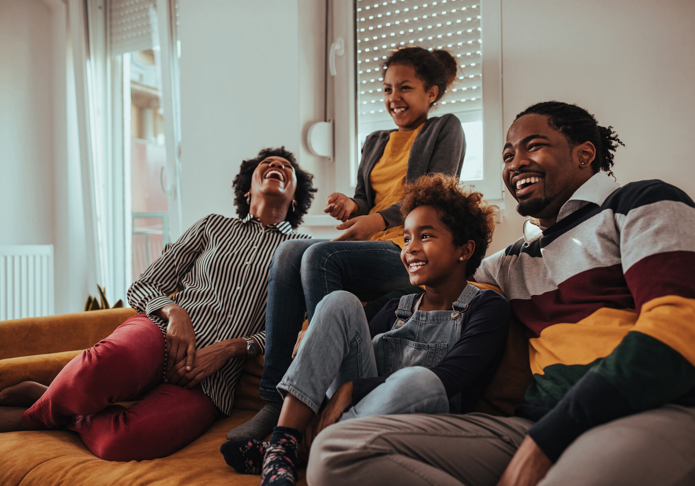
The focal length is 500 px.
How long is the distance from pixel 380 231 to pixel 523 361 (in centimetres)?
74

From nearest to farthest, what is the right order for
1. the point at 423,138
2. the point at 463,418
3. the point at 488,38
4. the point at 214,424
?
1. the point at 463,418
2. the point at 214,424
3. the point at 423,138
4. the point at 488,38

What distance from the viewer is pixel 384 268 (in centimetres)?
158

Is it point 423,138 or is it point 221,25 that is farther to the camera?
point 221,25

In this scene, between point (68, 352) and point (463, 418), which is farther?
point (68, 352)

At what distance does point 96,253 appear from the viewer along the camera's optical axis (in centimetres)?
371

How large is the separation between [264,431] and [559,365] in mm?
792

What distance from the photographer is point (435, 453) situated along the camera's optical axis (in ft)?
3.01

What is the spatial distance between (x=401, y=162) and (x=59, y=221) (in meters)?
2.96

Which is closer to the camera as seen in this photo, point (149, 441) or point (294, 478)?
point (294, 478)

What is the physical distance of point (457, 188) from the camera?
1423mm

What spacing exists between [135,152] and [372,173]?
95.0 inches

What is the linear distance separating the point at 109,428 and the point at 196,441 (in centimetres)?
25

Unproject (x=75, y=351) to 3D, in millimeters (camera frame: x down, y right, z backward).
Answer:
(406, -1016, -1887)

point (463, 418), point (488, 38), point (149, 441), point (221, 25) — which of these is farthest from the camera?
point (221, 25)

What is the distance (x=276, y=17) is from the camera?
2693mm

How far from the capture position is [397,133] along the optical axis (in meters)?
2.03

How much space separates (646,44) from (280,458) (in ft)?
6.46

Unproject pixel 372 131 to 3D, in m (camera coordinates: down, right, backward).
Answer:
(-0.60, 0.14, -2.70)

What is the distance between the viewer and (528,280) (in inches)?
49.8

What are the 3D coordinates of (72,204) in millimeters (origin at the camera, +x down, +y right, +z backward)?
(-282, -2032, -3730)

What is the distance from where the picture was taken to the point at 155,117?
12.3 ft

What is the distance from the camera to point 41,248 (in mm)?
3562
